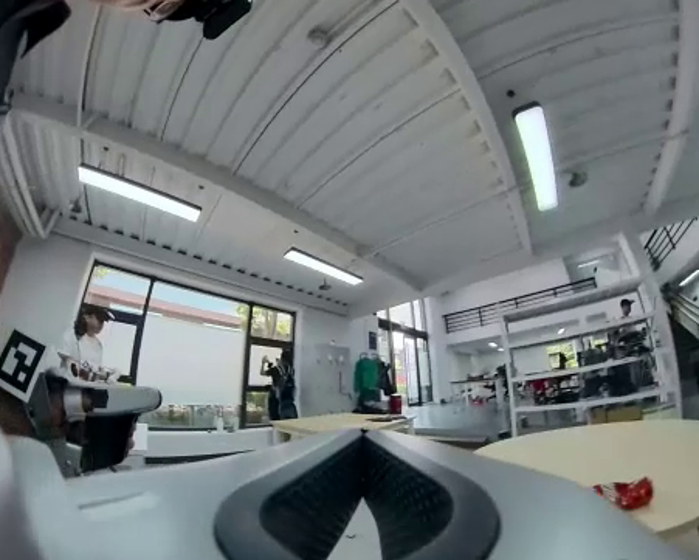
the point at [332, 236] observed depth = 2.76 meters.
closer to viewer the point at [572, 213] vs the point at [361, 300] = The point at [572, 213].
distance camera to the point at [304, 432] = 1.52 meters.
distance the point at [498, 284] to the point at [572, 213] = 4.72 meters.
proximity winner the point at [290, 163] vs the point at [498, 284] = The point at [290, 163].
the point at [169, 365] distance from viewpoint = 2.77 meters.
